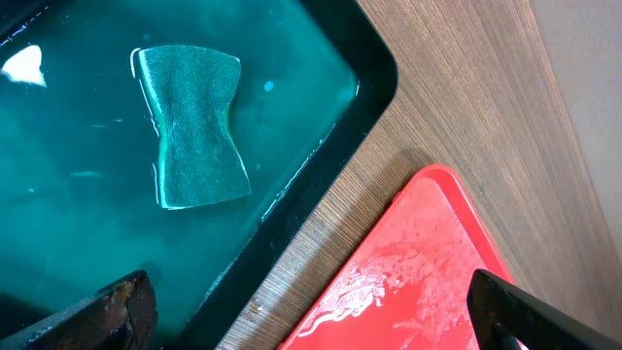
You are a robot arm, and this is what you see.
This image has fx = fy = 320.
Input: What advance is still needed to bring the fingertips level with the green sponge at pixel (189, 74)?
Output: Estimated 10.7 cm.
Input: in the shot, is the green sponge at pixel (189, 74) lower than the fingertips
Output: No.
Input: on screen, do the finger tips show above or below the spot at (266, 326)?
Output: In the picture, the finger tips are above the spot at (266, 326).
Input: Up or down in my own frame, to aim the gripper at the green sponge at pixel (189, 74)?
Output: You'd move up.
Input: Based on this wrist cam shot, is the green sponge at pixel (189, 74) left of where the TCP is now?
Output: Yes.
